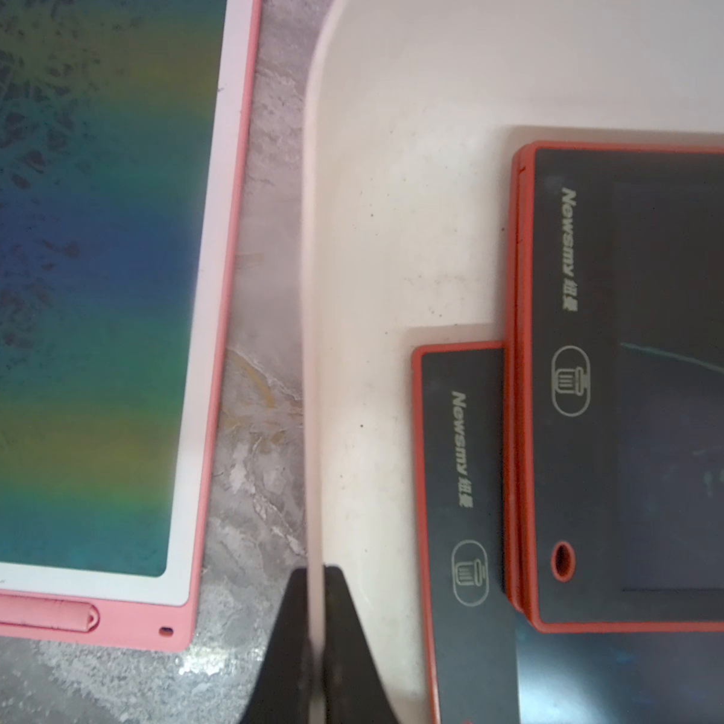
Determine if the tablet at x=706, y=269 is positioned left of the end effector.
(a) No
(b) Yes

a

How far forward until the jaws are level with the tablet at x=706, y=269?
(a) 126 mm
(b) 39 mm
(c) 70 mm

c

Is moving up or moving down in the wrist cam view what aims the gripper at the tablet at x=706, y=269?
(a) up
(b) down

a

